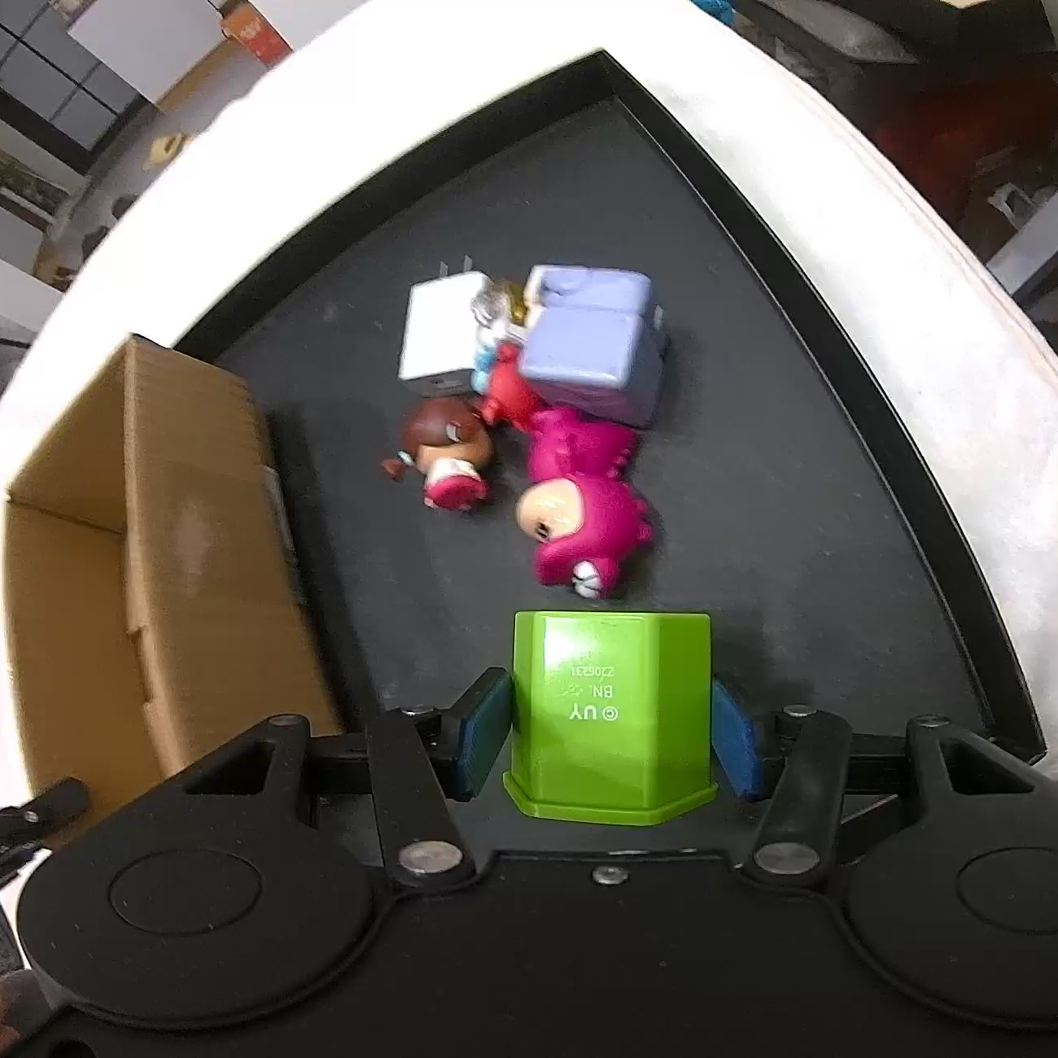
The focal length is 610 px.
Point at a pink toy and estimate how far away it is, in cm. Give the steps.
Location: (567, 442)
Edges: (531, 443), (636, 443)
Size in the image = 636 − 531 = 105 px
Physical size ≈ 3.5 cm
Distance = focal length × physical size ÷ size in the image = 610 × 3.5 ÷ 105 = 20.3 cm
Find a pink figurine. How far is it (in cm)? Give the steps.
Location: (585, 523)
Edges: (568, 474), (609, 593)
Size in the image = √((609 − 568)² + (593 − 474)²) = 126 px
Physical size ≈ 3.7 cm
Distance = focal length × physical size ÷ size in the image = 610 × 3.7 ÷ 126 = 17.9 cm
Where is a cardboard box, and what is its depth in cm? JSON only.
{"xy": [155, 630], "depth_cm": 14.4}
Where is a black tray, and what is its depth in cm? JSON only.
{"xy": [820, 545], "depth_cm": 18.6}
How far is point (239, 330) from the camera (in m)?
0.269
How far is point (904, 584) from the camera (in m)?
0.177
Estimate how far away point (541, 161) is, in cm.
23.8
